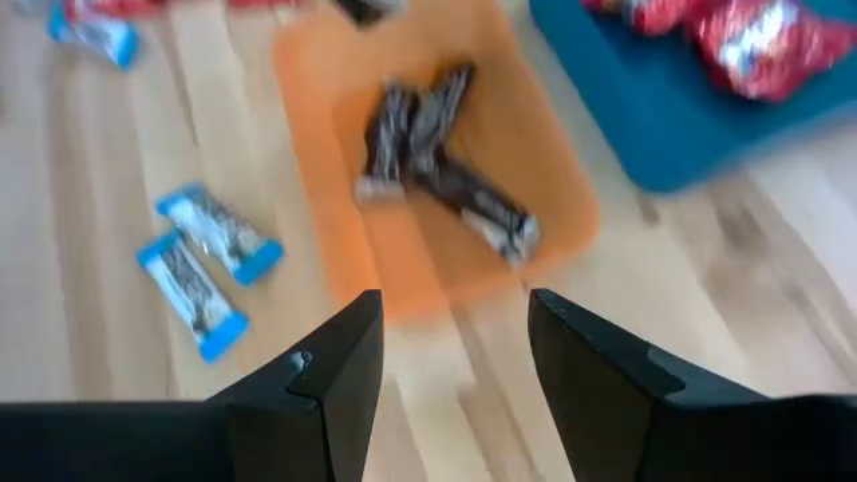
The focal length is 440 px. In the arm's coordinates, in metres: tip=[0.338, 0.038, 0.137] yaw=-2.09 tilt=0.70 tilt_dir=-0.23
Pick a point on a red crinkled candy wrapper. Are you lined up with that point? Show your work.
Red crinkled candy wrapper: at (769, 44)
Where the gripper would land, going straight down: (507, 348)
Error right in the picture ~ 0.157 m
Error up in the picture ~ 0.165 m
Picture right, in the arm's axes = (cos(yaw), sin(yaw)) = (cos(-2.09), sin(-2.09)) = (-0.496, -0.868)
Picture up, in the arm's axes = (-sin(yaw), cos(yaw)) = (0.868, -0.496)
Move = error right * picture right + error up * picture up = 0.157 * (-0.496, -0.868) + 0.165 * (0.868, -0.496) = (0.065, -0.218) m
Target = tip + move = (0.338, 0.038) + (0.065, -0.218) = (0.403, -0.180) m
Distance to move = sqrt(0.065**2 + (-0.218)**2) = 0.227 m
Lined up (within 0.02 m)? 0.227 >= 0.02, so no
